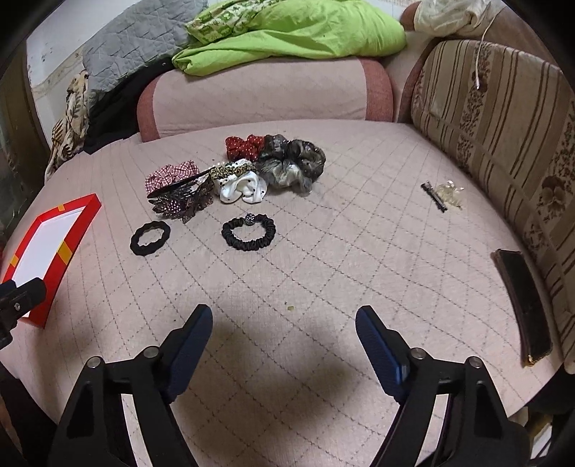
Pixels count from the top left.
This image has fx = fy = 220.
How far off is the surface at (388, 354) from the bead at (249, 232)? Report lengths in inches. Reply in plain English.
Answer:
approx 7.9 inches
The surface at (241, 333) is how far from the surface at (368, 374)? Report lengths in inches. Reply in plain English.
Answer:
About 4.2 inches, straight-line.
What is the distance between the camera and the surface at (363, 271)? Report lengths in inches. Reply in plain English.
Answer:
The depth is 7.9 inches.
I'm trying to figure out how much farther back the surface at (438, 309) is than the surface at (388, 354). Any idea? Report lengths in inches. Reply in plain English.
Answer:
By about 3.5 inches.
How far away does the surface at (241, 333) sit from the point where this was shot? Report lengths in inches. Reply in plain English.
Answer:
It's roughly 6.6 inches from the lens.
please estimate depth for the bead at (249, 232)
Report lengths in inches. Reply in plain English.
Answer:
Depth: 9.7 inches.
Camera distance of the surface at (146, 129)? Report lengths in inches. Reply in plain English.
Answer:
Estimated at 20.4 inches.
